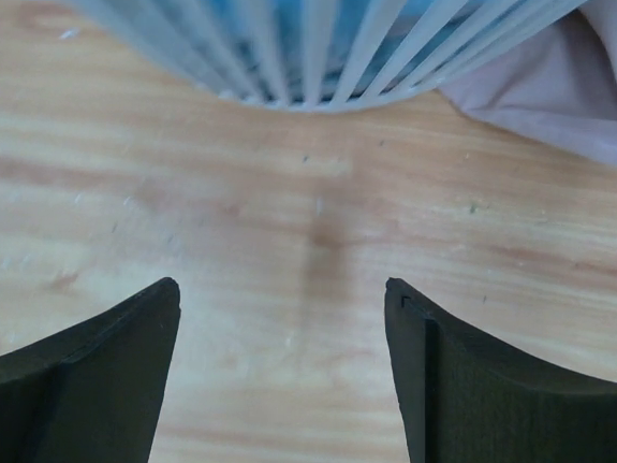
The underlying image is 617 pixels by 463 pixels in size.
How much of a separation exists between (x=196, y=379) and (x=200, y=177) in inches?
4.73

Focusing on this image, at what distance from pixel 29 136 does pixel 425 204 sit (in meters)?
0.239

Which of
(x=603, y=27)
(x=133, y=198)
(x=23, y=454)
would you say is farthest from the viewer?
(x=133, y=198)

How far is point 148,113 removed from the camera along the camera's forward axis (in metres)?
0.271

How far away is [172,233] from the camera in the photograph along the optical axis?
272 mm

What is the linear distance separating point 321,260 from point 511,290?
0.115m

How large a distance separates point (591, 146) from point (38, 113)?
30.5cm

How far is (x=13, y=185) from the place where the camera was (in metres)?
0.270

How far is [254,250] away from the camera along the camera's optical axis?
0.273 m

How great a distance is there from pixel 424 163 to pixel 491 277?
79 millimetres

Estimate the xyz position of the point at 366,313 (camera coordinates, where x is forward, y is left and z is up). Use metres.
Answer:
(0.275, -0.034, -0.048)

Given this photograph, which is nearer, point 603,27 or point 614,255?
point 603,27

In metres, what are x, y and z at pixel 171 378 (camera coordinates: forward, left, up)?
(0.273, 0.082, -0.088)

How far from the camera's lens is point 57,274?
271 mm

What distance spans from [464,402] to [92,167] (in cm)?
25.6

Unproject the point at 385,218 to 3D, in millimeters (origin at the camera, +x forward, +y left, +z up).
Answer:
(275, -46, 8)

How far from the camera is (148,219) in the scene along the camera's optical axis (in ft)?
0.892

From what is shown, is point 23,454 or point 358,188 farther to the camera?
point 358,188

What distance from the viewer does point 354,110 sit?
27.2 centimetres

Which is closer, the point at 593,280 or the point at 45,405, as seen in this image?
the point at 45,405

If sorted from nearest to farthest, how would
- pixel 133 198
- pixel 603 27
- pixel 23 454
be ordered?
pixel 23 454 < pixel 603 27 < pixel 133 198

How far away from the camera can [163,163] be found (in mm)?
272

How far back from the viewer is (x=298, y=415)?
275 millimetres
